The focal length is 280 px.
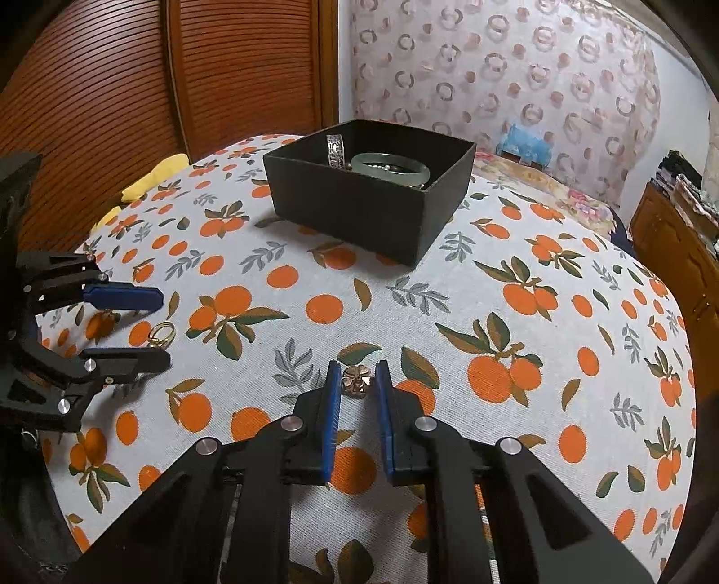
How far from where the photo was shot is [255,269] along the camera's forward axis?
180mm

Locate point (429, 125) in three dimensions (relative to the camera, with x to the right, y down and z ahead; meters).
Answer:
(0.538, -1.332, 1.722)

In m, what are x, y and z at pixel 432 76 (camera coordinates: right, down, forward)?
(0.525, -1.607, 1.424)

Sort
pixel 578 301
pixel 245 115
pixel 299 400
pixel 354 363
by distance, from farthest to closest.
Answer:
pixel 245 115
pixel 578 301
pixel 354 363
pixel 299 400

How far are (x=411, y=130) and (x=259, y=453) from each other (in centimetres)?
26.7

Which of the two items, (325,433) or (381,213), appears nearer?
(325,433)

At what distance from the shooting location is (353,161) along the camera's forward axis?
0.22 m

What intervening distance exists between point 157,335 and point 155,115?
34.86 inches

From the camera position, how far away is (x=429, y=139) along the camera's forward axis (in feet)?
0.71

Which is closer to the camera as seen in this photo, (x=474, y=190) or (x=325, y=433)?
(x=325, y=433)

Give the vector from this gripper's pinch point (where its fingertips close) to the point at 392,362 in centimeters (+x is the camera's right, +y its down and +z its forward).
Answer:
(1.6, -0.7, 0.6)

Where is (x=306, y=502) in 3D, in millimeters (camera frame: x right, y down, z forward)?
(-22, 84, 93)

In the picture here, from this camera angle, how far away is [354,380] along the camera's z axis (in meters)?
0.13

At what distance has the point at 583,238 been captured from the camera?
0.20m

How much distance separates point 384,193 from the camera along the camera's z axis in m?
0.15

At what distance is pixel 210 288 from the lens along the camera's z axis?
17.0cm

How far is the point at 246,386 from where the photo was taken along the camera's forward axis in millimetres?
127

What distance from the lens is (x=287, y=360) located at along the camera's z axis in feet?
0.45

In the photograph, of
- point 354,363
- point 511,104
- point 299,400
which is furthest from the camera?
point 511,104

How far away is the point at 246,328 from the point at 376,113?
2.30 meters

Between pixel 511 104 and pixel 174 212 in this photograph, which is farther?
pixel 511 104

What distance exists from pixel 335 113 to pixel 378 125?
7.086ft

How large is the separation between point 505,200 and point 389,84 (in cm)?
207.6

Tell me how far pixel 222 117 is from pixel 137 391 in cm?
100.5

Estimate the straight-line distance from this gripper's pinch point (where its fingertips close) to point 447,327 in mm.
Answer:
57

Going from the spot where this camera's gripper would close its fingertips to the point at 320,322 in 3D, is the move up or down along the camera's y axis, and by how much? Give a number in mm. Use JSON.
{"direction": "up", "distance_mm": 26}

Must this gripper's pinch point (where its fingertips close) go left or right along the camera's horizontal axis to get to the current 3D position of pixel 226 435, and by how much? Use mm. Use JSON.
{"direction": "left", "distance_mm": 64}
